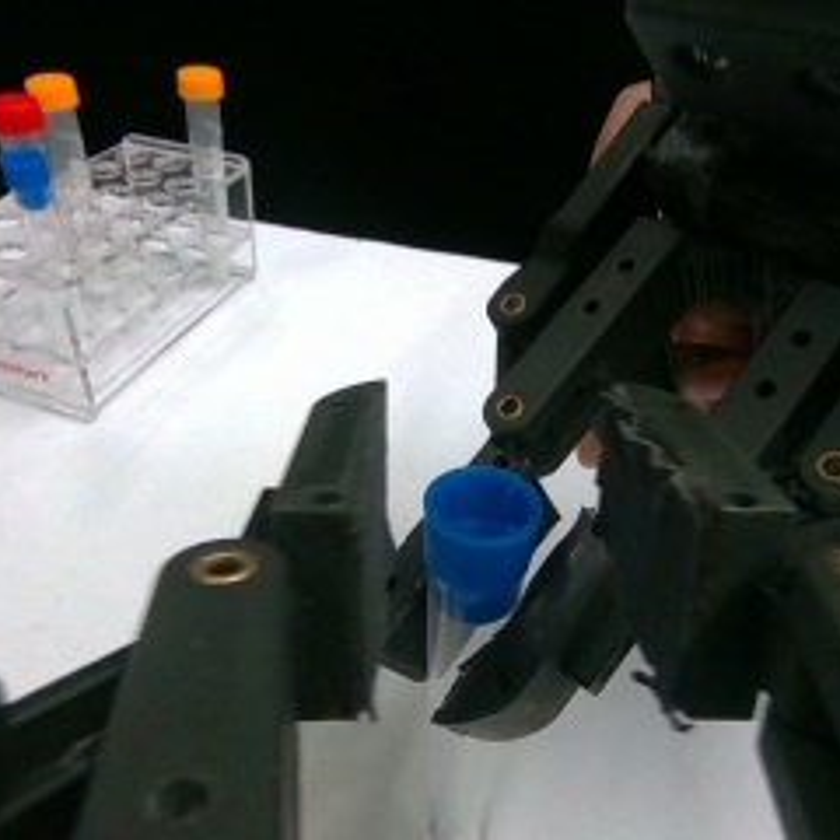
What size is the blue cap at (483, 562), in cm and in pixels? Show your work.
True size: about 2.3 cm
Edges: (483, 467), (483, 621)
Size in the image = 621 - 467 = 154 px
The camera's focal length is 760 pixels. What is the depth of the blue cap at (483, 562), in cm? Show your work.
Depth = focal length * true size / size in the image = 760 * 2.3 / 154 = 11.4 cm
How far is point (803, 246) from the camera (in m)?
0.13
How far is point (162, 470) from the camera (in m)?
0.32
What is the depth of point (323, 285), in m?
0.46
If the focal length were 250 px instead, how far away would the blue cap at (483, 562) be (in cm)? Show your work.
Depth = focal length * true size / size in the image = 250 * 2.3 / 154 = 3.7 cm
